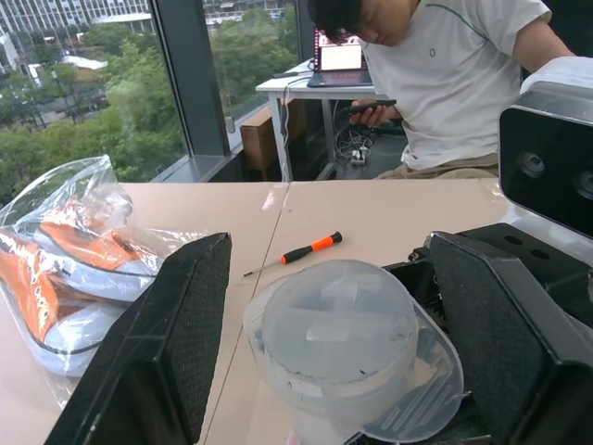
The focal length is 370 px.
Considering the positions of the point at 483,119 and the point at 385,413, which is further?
the point at 483,119

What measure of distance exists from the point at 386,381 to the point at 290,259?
0.362 m

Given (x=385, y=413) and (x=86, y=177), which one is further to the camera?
(x=86, y=177)

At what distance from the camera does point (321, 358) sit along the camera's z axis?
0.087 m

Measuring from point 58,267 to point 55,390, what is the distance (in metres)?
0.105

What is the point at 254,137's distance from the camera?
1.601m

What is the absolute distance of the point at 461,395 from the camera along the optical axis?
0.293ft

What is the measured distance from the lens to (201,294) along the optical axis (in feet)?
0.257

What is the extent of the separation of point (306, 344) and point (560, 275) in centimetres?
8.3

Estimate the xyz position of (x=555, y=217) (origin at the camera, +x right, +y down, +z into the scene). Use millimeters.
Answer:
(83, -3, 118)

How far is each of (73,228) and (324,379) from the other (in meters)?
0.355

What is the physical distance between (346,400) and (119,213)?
1.238 ft

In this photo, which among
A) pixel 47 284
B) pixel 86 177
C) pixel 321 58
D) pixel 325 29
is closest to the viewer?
pixel 47 284

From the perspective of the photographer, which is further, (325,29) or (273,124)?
(273,124)

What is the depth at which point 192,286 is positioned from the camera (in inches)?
2.89

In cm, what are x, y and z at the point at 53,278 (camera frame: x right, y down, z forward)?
(-22.5, 4.9, 33.0)

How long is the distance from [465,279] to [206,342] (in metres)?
0.063

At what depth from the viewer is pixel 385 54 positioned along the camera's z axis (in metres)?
1.015

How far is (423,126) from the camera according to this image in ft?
3.327

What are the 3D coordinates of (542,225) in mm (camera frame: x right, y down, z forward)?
(86, 0, 130)

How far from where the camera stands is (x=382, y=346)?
3.35 inches

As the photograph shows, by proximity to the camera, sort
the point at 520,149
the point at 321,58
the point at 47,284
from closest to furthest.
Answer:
the point at 520,149, the point at 47,284, the point at 321,58

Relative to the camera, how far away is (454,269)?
96 millimetres
